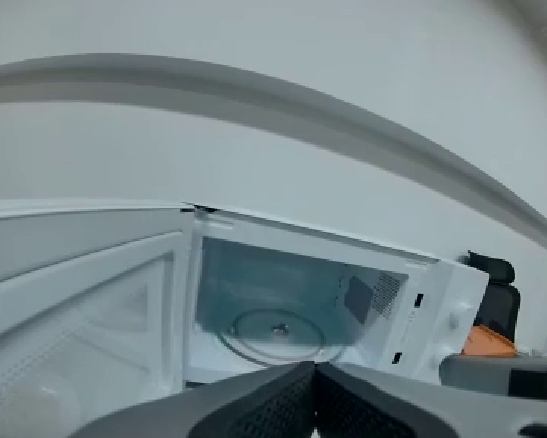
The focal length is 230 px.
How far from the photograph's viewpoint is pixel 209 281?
1.574 ft

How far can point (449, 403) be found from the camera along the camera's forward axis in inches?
1.79

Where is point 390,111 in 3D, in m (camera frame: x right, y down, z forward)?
(0.461, -0.462, 0.843)

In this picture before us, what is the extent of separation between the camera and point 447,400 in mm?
48

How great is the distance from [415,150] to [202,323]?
1167mm

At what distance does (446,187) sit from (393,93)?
0.582 meters

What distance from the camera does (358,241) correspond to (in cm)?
26.9

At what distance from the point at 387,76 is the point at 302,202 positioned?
65.5 cm

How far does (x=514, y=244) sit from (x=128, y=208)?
2.012 metres

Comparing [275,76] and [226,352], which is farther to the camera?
[275,76]

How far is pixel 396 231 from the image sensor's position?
3.307ft

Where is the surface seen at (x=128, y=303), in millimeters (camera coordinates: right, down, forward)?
(-111, 59, 154)

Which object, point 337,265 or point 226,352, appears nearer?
point 226,352

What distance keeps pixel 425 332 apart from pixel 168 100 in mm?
1147

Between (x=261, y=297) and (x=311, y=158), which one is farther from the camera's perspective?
(x=311, y=158)

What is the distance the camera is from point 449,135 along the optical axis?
0.869m

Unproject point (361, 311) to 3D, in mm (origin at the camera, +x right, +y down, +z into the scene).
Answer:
(163, 173, 385)

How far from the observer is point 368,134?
98.1 cm

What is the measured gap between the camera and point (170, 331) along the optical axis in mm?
214

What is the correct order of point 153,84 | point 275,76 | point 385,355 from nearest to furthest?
1. point 385,355
2. point 275,76
3. point 153,84

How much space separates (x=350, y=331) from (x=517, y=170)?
149.5 cm

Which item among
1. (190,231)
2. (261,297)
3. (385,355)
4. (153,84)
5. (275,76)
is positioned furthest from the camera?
(153,84)

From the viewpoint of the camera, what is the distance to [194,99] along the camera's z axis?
92.8cm
